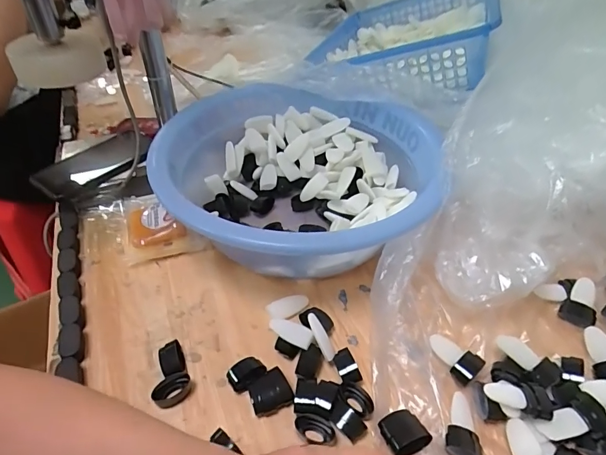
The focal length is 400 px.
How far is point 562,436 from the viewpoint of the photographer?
32.2 cm

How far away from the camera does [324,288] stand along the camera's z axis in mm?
459

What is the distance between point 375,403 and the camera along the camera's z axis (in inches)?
13.62

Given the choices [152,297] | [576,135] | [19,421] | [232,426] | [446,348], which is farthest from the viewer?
[576,135]

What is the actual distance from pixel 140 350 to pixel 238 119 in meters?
0.375

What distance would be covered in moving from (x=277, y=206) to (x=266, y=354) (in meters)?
0.235

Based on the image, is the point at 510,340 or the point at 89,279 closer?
the point at 510,340

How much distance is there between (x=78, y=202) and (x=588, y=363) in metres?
0.617

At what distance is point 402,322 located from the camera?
40.0 centimetres

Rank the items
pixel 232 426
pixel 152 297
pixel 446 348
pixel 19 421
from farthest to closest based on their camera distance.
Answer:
1. pixel 152 297
2. pixel 446 348
3. pixel 232 426
4. pixel 19 421

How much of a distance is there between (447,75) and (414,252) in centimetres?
32.6

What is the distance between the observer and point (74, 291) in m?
0.436

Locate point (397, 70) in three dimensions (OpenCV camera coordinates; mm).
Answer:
(136, -224, 578)

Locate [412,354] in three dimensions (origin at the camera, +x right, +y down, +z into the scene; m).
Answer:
(0.106, 0.123, 0.390)

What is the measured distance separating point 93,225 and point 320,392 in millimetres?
383

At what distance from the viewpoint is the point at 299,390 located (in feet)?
1.160

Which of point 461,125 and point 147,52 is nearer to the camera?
point 461,125

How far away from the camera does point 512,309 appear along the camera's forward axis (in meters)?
0.431

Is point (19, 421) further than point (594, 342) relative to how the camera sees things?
No

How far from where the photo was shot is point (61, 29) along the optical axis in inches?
17.92

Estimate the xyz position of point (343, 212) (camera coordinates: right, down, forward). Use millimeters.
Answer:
(52, -19, 515)

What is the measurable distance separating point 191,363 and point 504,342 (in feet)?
0.971

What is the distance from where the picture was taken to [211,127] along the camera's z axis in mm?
559
